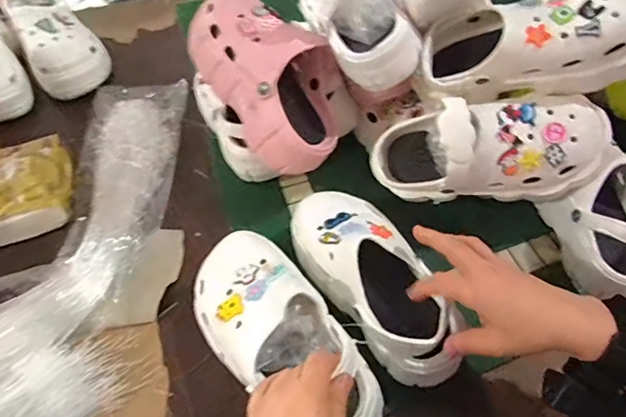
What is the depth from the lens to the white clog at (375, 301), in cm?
52.0
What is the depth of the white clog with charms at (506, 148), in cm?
56.1
